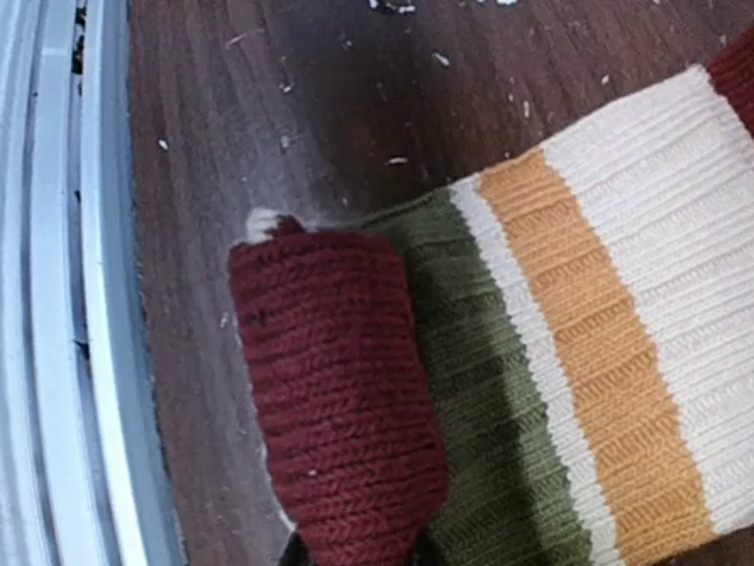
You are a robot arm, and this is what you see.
What is the sock at (649, 295)'s position relative to the fingertips, in the tool frame? (in metres) Roughly is fine. Right 0.05 m, up 0.04 m and forward 0.02 m
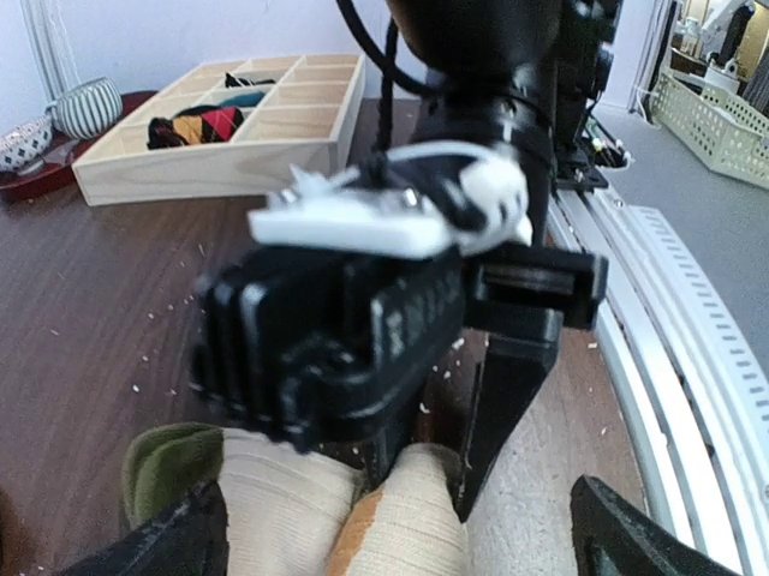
What is the beige banded sock at (404, 531)'s position relative to the fingertips, in the tool frame? (in metres) Roughly is fine. Right 0.00 m, down 0.03 m and forward 0.01 m
